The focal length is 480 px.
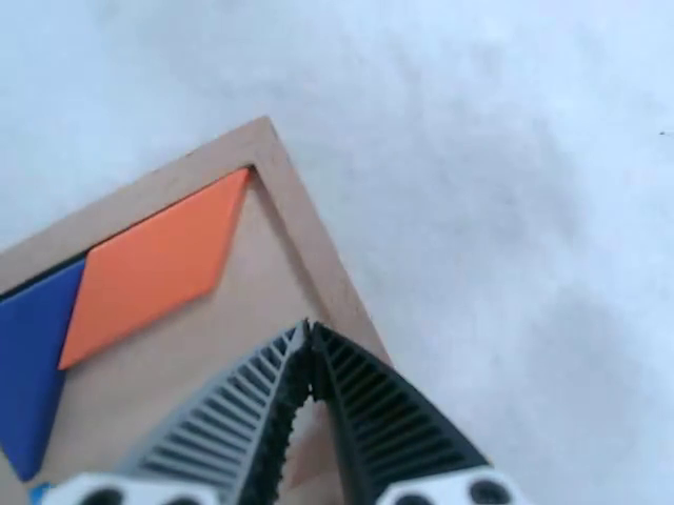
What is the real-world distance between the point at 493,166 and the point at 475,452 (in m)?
0.073

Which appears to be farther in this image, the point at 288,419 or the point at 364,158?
the point at 364,158

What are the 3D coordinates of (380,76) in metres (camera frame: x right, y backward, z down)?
(0.014, -0.122, -0.043)

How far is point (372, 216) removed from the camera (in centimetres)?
12.8

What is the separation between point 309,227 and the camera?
0.415 feet

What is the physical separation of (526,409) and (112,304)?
118 millimetres

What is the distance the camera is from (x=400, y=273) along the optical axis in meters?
0.131

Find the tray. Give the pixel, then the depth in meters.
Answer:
(303, 238), 0.127 meters

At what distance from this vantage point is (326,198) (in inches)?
4.99

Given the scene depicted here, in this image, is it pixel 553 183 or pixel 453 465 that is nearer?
pixel 453 465

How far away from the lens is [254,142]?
122 millimetres

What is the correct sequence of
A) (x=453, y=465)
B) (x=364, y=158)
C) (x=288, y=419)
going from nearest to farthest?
1. (x=453, y=465)
2. (x=288, y=419)
3. (x=364, y=158)

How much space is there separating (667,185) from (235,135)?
4.55 inches

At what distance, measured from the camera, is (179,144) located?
0.122 metres

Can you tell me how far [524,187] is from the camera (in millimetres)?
128

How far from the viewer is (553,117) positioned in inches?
4.93

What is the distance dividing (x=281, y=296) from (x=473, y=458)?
63 mm

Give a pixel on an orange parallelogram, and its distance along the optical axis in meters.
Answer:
[159,264], 0.123 meters

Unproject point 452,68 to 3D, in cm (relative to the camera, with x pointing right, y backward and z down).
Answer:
(3.2, -12.2, -4.5)
